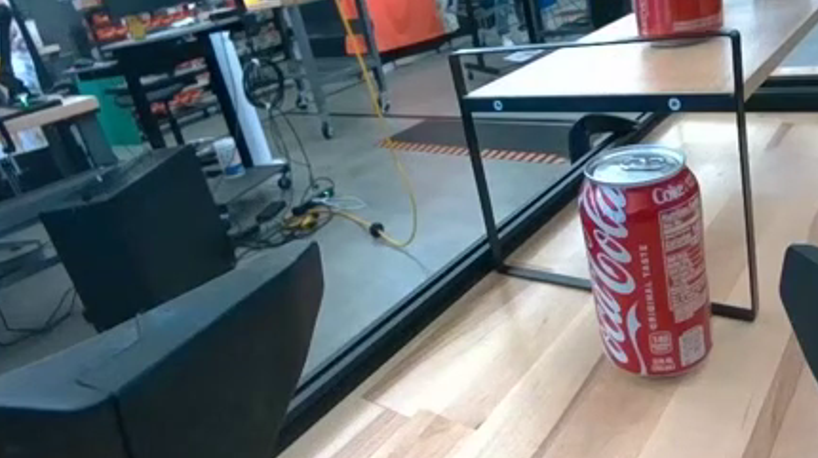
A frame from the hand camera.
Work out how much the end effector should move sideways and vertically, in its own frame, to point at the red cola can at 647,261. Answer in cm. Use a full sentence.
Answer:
To line the gripper up with the red cola can at 647,261 in its own frame, it should move 6.6 centimeters to the right and 10.0 centimeters down.
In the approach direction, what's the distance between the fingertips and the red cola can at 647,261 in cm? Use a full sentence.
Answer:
The forward offset of the red cola can at 647,261 from the gripper's fingertips along the tool axis is 18.3 centimeters.
